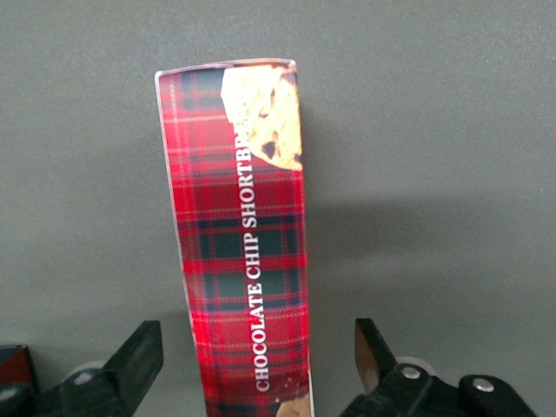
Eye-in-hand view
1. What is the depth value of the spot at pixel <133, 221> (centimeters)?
It's 18.1 cm away.
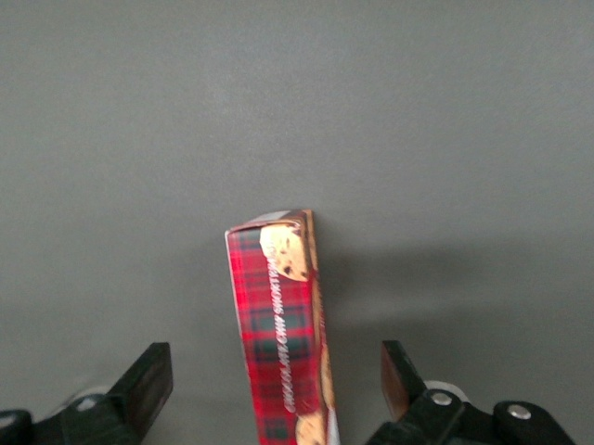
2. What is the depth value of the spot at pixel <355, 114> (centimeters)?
It's 26.1 cm away.
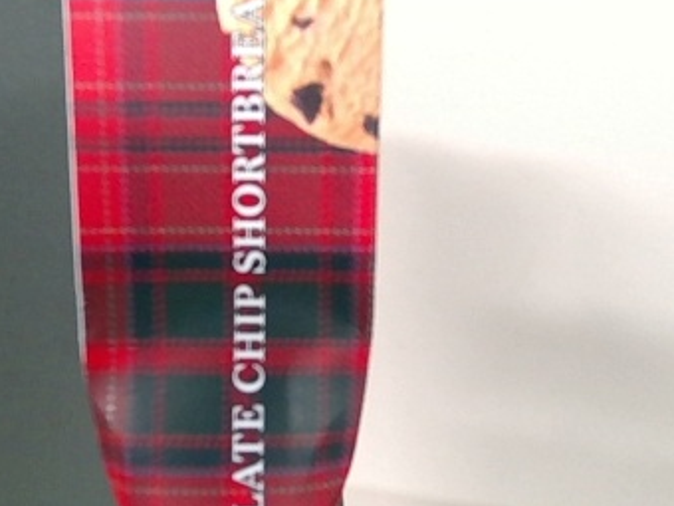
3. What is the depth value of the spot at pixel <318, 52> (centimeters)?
It's 9.6 cm away.
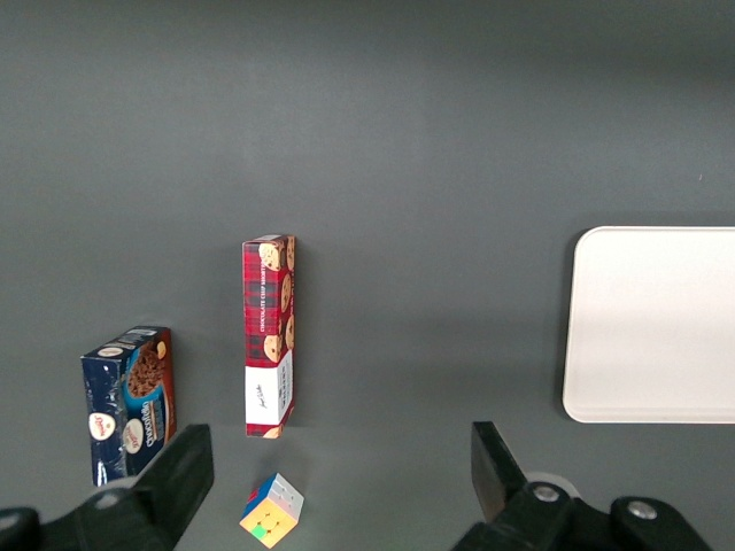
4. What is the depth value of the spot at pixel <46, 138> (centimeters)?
It's 55.0 cm away.
